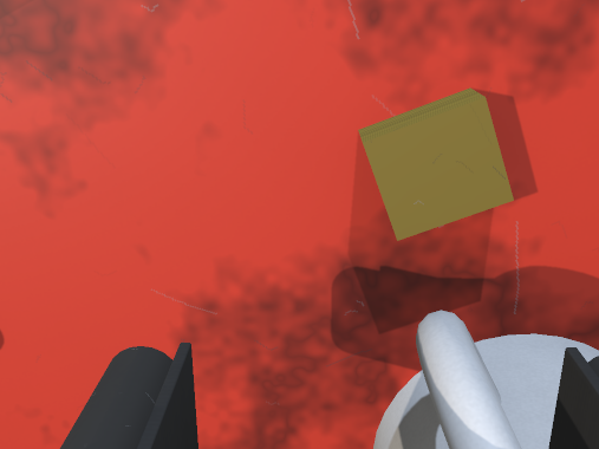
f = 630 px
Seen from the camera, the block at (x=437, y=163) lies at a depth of 136 mm.
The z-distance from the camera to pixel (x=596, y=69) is 142 mm.
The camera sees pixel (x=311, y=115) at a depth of 146 mm.
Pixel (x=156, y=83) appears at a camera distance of 144 mm.
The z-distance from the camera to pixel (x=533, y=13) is 138 mm.
